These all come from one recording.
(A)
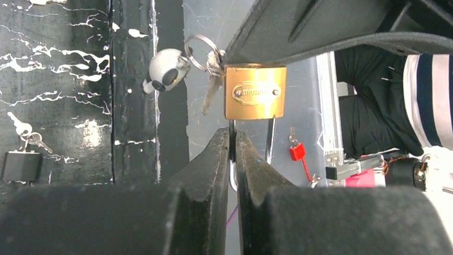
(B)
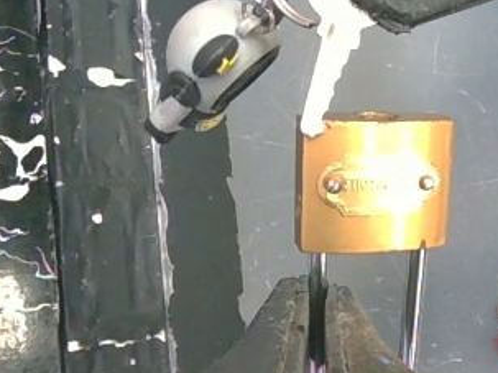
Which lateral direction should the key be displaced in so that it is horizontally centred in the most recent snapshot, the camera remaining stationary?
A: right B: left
B
